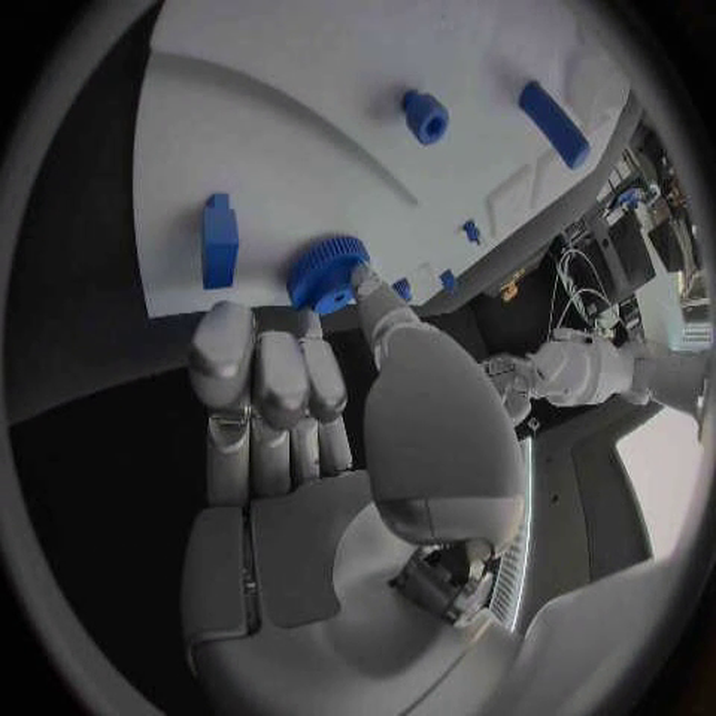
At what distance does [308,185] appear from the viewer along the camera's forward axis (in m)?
0.079

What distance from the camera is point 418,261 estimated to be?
201 mm

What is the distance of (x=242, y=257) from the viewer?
0.097 m

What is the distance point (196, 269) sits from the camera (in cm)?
8.5

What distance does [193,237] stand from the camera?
0.069 meters

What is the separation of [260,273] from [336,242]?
0.051 meters

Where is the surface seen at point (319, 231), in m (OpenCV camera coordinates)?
(-0.019, -0.060, 0.109)

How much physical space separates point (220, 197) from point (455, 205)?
16.3 centimetres

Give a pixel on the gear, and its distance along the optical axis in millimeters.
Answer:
(325, 273), 128 millimeters

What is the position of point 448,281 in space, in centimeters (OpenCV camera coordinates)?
(13.6, -8.7, 25.9)

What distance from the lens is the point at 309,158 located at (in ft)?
0.222

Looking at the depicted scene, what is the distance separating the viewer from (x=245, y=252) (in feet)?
0.313

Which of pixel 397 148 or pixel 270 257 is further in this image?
pixel 270 257

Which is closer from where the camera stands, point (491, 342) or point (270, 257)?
point (270, 257)

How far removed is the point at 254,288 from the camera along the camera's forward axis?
12.4 centimetres

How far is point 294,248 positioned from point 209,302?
6.3cm

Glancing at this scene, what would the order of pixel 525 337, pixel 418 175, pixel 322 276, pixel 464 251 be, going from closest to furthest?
pixel 418 175 → pixel 322 276 → pixel 464 251 → pixel 525 337

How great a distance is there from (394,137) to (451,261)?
8.17 inches
